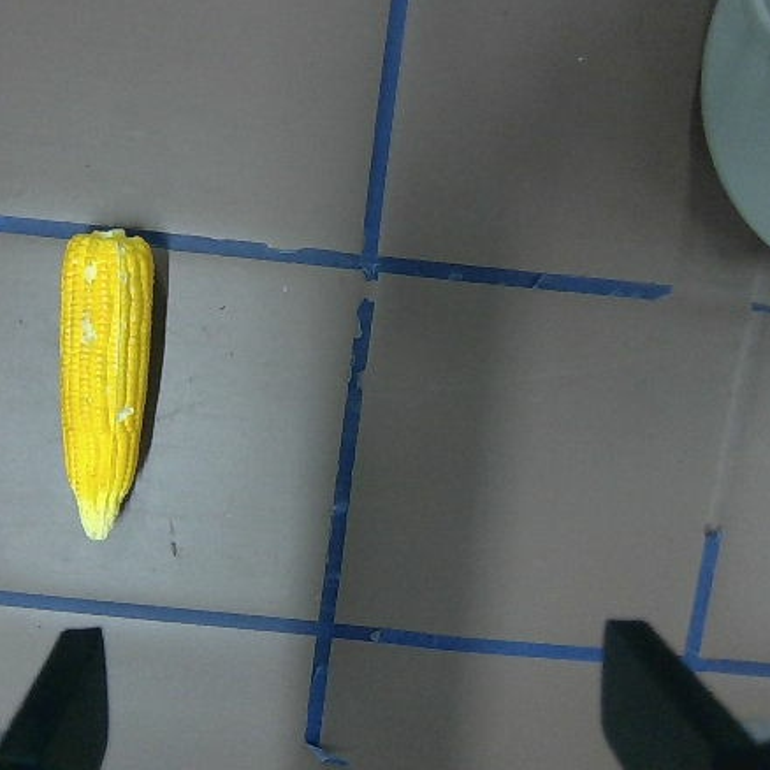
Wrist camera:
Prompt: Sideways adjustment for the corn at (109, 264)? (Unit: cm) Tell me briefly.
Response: 11.0 centimetres left, more or less.

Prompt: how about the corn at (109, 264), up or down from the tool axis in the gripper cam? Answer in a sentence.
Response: Move the hand up.

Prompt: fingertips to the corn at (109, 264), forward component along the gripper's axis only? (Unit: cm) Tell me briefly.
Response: Roughly 30.2 centimetres ahead of the tips.

